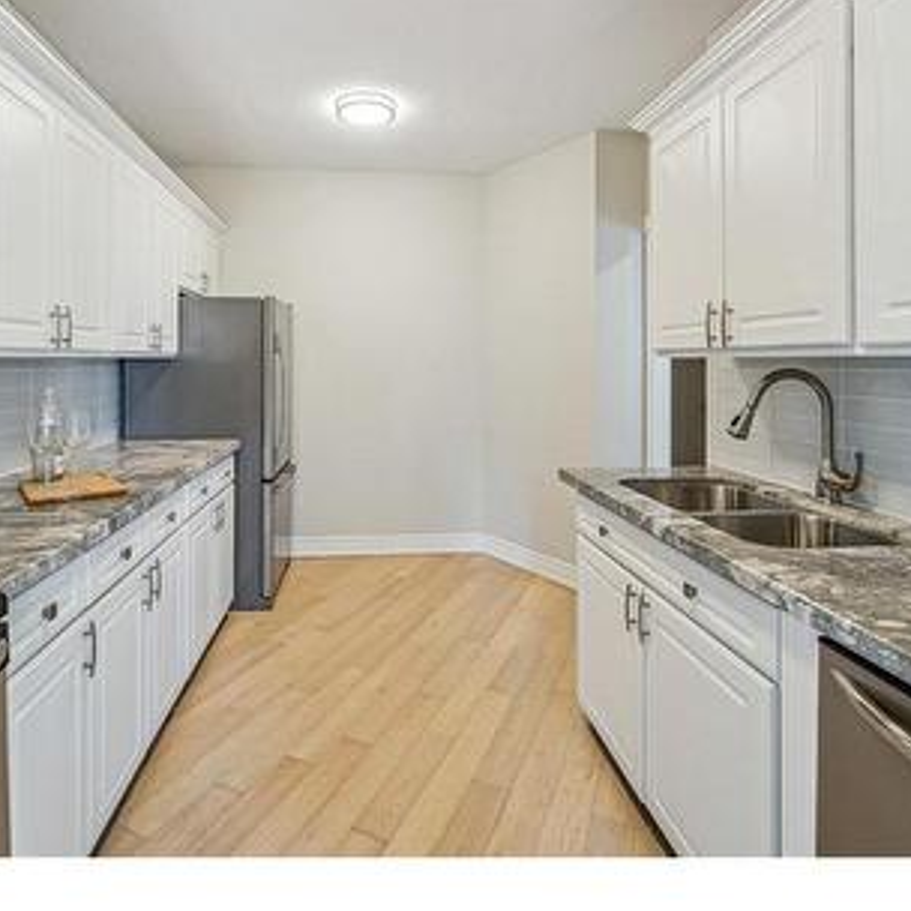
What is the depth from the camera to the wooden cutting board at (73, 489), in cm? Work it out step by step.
Opposite edges: (19, 495), (127, 483)
Physical span across the line of sight: about 33.5 cm
Apparent span = sqrt((127 - 19)^2 + (495 - 483)^2) = 109 px
Focal length: about 670 px
Depth = focal length * physical span / apparent span = 670 * 33.5 / 109 = 205.9 cm
